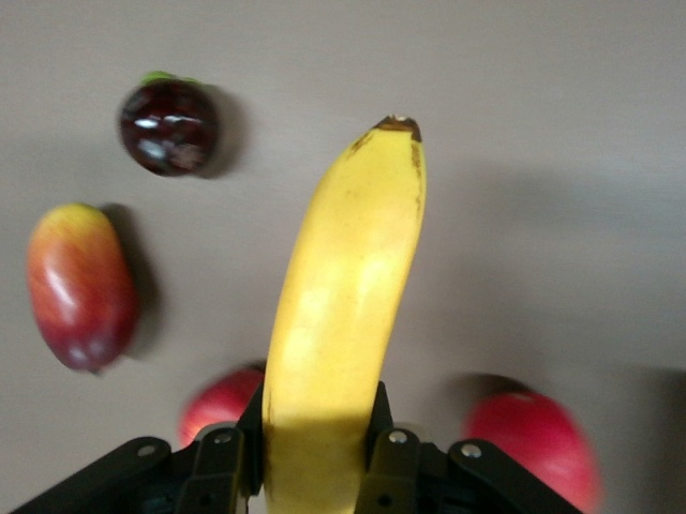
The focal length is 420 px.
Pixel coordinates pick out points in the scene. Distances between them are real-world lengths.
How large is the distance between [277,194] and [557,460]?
0.236m

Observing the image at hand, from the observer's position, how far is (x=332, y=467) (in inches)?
4.79

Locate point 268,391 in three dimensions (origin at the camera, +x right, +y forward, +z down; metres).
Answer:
(-0.023, 0.124, 0.039)

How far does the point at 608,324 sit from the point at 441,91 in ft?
0.611

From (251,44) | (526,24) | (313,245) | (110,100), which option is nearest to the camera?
(313,245)

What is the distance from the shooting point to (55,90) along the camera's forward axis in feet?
0.983

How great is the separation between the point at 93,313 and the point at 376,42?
25.5cm

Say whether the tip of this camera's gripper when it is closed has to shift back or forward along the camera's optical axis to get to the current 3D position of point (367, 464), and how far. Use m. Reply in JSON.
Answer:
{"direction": "back", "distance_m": 0.037}

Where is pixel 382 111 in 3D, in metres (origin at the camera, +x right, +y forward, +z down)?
(0.023, 0.266, -0.096)

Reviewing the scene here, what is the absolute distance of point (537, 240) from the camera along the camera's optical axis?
26.7 centimetres

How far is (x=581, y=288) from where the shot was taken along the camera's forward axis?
0.880 feet

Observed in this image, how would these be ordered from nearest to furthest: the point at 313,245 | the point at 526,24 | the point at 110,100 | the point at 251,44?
the point at 313,245, the point at 526,24, the point at 251,44, the point at 110,100

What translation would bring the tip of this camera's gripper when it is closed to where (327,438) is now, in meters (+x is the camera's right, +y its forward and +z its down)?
(0.005, -0.044, -0.011)

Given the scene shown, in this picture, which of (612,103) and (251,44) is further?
(251,44)

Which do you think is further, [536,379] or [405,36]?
[536,379]

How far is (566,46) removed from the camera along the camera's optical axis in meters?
0.242

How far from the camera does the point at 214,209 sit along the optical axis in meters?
0.298

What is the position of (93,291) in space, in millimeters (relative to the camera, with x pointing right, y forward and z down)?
(-168, 274, 20)

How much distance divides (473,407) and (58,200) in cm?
34.9

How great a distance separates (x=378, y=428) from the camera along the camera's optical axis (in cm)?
12.6

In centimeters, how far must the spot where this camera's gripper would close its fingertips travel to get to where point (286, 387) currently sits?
5.3

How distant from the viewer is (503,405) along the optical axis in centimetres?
25.5

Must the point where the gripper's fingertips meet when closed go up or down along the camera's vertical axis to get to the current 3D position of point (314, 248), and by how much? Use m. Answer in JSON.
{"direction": "up", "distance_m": 0.066}

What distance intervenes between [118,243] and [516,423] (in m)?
0.290

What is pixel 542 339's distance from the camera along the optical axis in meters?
0.279

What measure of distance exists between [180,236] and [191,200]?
28mm

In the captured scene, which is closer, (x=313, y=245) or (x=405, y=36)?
(x=313, y=245)
